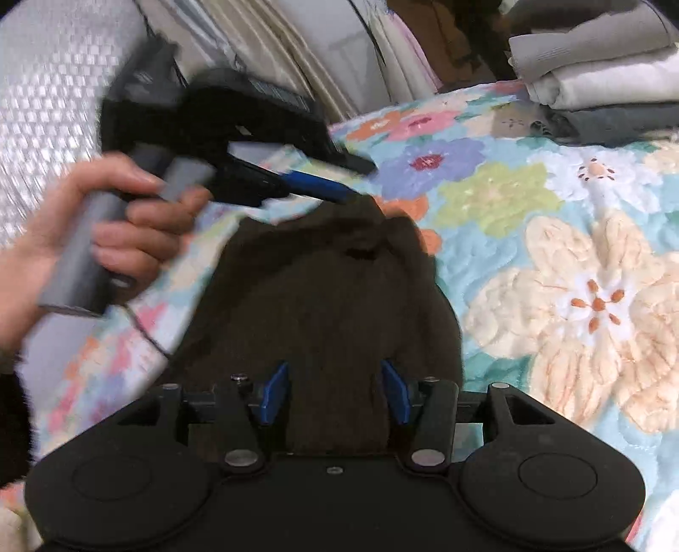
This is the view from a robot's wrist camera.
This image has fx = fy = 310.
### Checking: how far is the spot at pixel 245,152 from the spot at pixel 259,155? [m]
0.073 metres

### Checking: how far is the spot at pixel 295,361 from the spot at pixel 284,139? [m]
0.144 metres

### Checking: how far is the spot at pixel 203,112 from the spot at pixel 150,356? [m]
0.351 metres

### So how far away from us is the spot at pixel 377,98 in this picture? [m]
1.314 metres

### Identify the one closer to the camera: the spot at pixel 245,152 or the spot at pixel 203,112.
The spot at pixel 203,112

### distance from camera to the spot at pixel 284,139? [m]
0.159 metres

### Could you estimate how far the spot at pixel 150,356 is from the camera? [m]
0.374 metres

